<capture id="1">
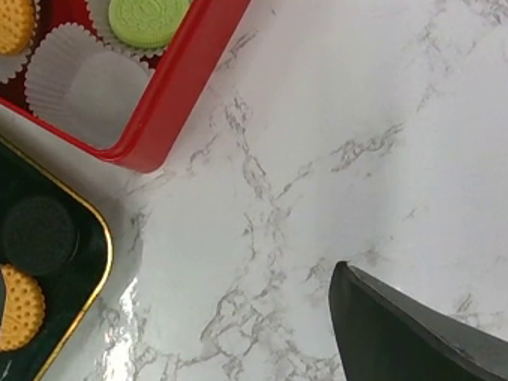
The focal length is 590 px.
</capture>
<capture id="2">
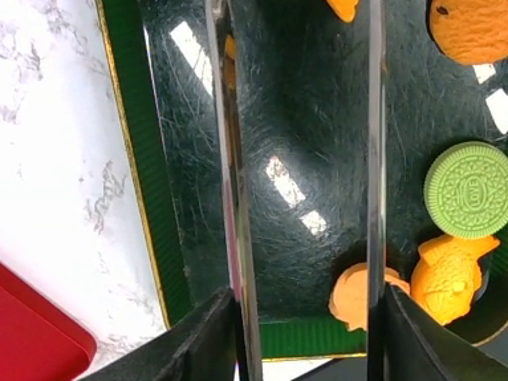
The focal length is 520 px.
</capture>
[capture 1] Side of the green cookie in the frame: left.
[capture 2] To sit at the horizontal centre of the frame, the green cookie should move left.
